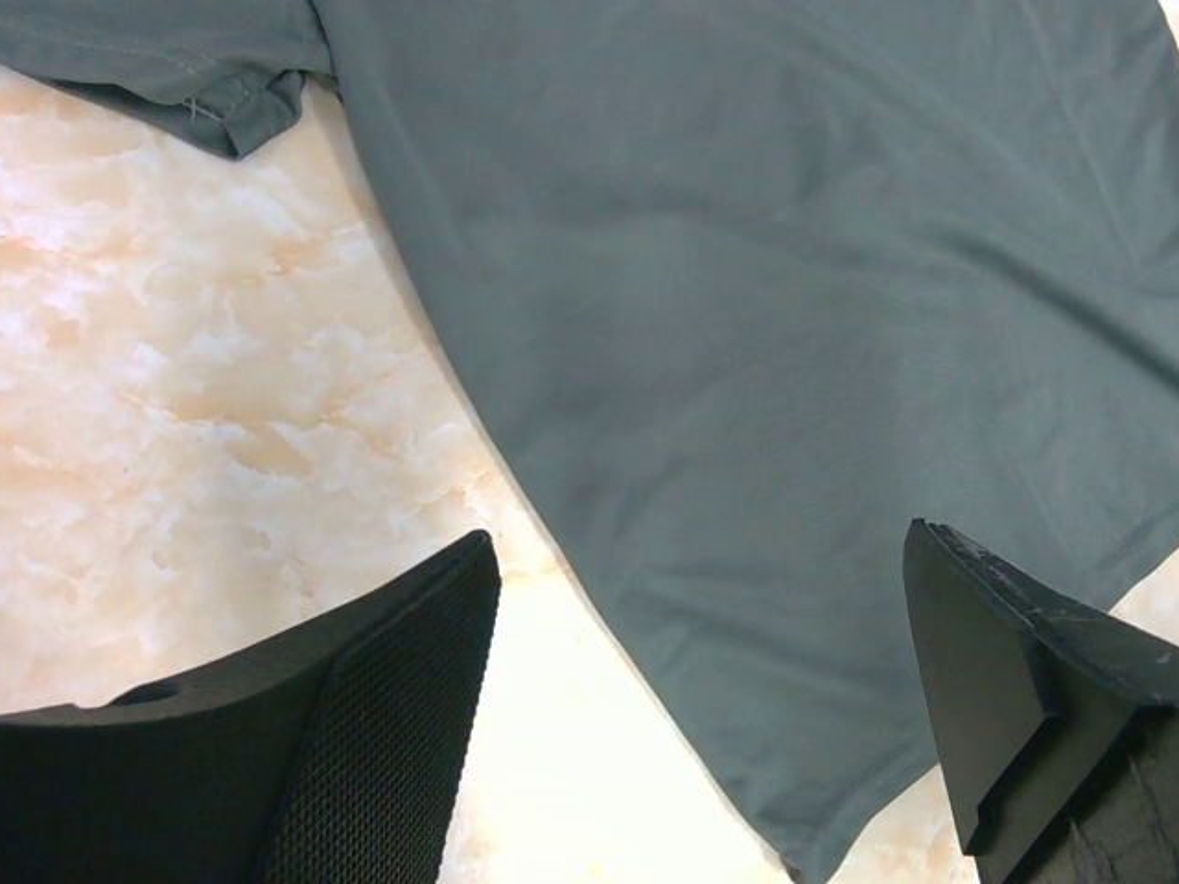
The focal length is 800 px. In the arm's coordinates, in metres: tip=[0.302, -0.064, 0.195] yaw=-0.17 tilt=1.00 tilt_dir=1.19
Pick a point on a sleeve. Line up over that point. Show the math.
Sleeve: pixel (201, 65)
Where the gripper would land: (568, 531)
Error right in the image ~ -0.136 m
Error up in the image ~ 0.164 m
Image right, in the arm's axes = (cos(yaw), sin(yaw)) = (cos(-0.17), sin(-0.17)) = (0.986, -0.169)
Image up, in the arm's axes = (-sin(yaw), cos(yaw)) = (0.169, 0.986)
Move = error right * image right + error up * image up = -0.136 * (0.986, -0.169) + 0.164 * (0.169, 0.986) = (-0.106, 0.185) m
New position = tip + move = (0.302, -0.064) + (-0.106, 0.185) = (0.196, 0.121) m
Length of the move = sqrt((-0.106)**2 + 0.185**2) = 0.213 m
Lined up to begin with (within 0.02 m)? 0.213 >= 0.02, so no
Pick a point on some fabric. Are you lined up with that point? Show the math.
Fabric: pixel (837, 266)
Where the gripper would land: (568, 531)
Error right in the image ~ 0.117 m
Error up in the image ~ 0.120 m
Image right, in the arm's axes = (cos(yaw), sin(yaw)) = (cos(-0.17), sin(-0.17)) = (0.986, -0.169)
Image up, in the arm's axes = (-sin(yaw), cos(yaw)) = (0.169, 0.986)
Move = error right * image right + error up * image up = 0.117 * (0.986, -0.169) + 0.120 * (0.169, 0.986) = (0.136, 0.099) m
New position = tip + move = (0.302, -0.064) + (0.136, 0.099) = (0.438, 0.035) m
Length of the move = sqrt(0.136**2 + 0.099**2) = 0.168 m
Lined up (within 0.02 m)? 0.168 >= 0.02, so no
